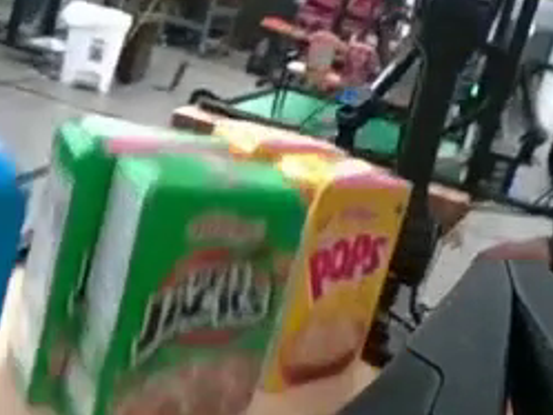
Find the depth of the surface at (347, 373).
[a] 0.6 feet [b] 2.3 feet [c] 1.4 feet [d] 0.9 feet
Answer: [c] 1.4 feet
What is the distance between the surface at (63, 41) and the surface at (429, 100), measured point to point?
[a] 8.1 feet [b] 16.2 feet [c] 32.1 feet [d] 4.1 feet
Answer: [b] 16.2 feet
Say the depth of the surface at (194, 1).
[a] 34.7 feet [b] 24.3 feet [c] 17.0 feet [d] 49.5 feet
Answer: [c] 17.0 feet
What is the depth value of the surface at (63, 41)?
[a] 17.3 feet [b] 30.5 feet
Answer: [a] 17.3 feet
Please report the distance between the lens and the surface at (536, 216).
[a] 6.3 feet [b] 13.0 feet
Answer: [a] 6.3 feet
